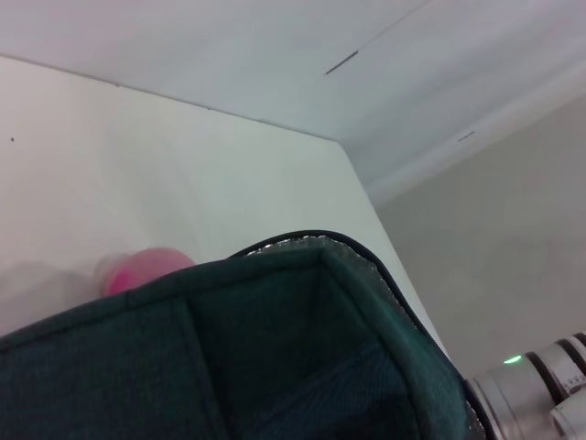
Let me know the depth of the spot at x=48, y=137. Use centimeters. I'd say 39.0 cm.
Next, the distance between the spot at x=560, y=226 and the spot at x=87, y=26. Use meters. About 1.298 m.
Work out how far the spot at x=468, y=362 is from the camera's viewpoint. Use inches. Roughly 59.8 in from the viewpoint.
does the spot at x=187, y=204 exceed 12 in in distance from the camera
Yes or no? yes
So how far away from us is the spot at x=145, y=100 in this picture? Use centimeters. Looks like 50.5 cm.
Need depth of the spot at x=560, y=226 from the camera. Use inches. Approximately 54.8 in.
